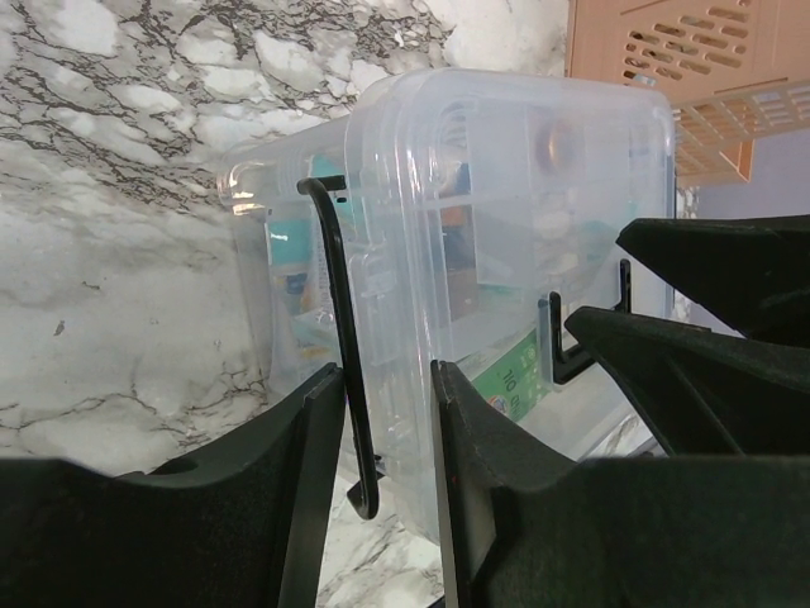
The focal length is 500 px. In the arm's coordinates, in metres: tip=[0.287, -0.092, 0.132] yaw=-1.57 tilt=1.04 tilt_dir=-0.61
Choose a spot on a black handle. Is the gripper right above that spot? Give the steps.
Black handle: pixel (317, 186)
Going straight down, the gripper lands at: (376, 370)
Error right in the image ≈ -0.019 m
Error up in the image ≈ 0.054 m
Image right, in the arm's axes = (cos(yaw), sin(yaw)) = (cos(-1.57), sin(-1.57)) = (0.001, -1.000)
Image up, in the arm's axes = (-sin(yaw), cos(yaw)) = (1.000, 0.001)
Move = error right × image right + error up × image up = -0.019 × (0.001, -1.000) + 0.054 × (1.000, 0.001) = (0.054, 0.019) m
Goal = tip + move = (0.287, -0.092) + (0.054, 0.019) = (0.341, -0.073) m
Distance to move = √(0.054² + 0.019²) = 0.057 m
Lined up (within 0.02 m)? 0.057 ≥ 0.02, so no
